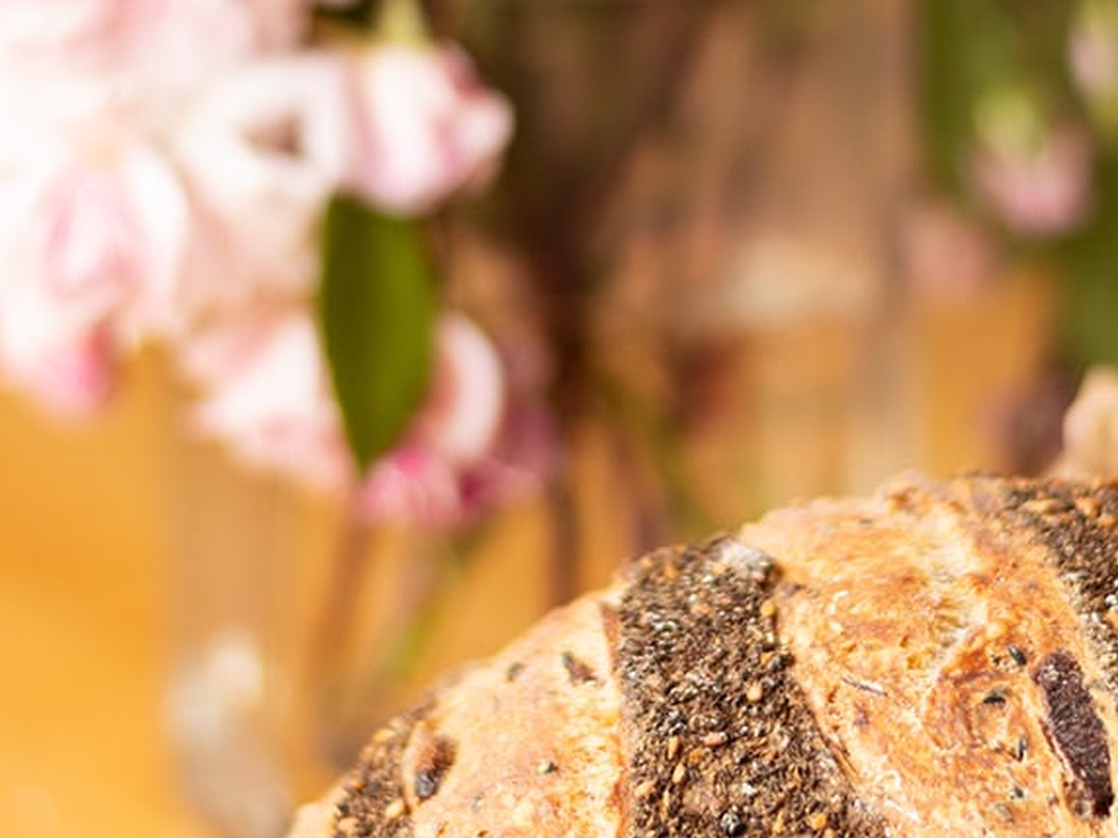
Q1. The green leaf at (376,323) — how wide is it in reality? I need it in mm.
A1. 21 mm.

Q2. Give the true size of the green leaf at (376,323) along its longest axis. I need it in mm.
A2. 45 mm.

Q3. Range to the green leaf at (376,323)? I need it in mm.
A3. 567 mm.

